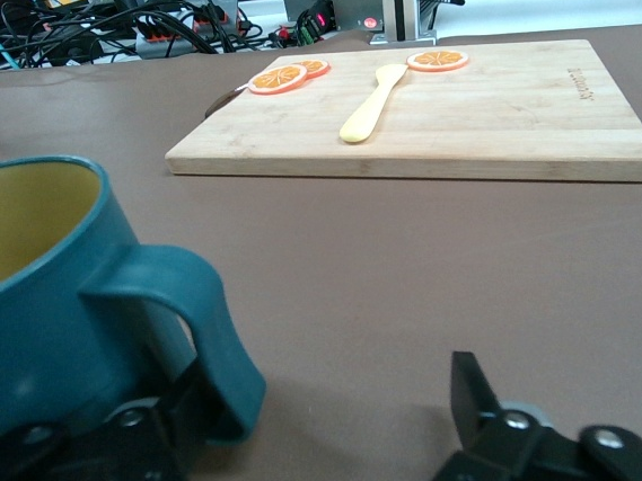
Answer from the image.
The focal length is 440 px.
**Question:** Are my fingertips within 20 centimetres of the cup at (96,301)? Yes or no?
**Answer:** yes

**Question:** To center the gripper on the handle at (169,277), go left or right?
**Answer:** left

